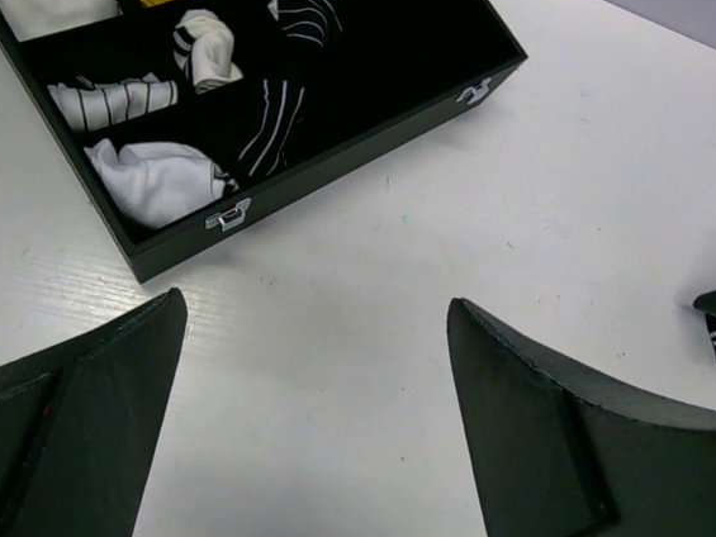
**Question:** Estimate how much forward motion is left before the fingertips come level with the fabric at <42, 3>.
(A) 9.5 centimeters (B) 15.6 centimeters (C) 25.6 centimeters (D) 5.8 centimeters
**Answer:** (C) 25.6 centimeters

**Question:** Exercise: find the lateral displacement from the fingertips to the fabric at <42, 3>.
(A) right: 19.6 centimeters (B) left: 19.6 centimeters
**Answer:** (B) left: 19.6 centimeters

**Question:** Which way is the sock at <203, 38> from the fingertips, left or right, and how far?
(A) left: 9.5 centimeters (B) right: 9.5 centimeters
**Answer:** (A) left: 9.5 centimeters

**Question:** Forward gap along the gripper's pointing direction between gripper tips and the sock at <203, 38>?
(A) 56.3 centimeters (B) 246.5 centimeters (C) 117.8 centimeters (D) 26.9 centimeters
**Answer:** (D) 26.9 centimeters

